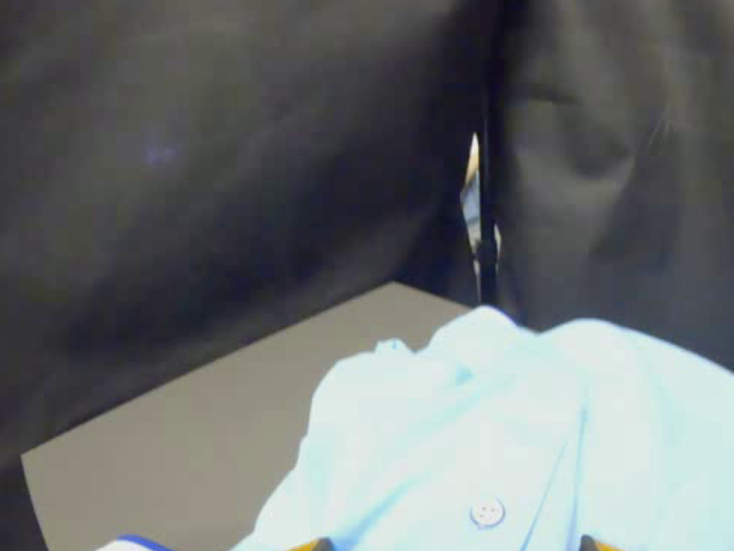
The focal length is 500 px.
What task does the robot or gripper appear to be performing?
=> It appears to be handling a buttoned garment, possibly to fold or straighten it.
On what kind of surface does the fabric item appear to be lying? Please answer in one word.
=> Table
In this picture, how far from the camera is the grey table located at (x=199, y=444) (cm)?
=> 25.7 centimeters.
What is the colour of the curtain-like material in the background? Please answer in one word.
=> Black
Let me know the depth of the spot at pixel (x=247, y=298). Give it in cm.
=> Roughly 36.4 centimeters from the viewpoint.
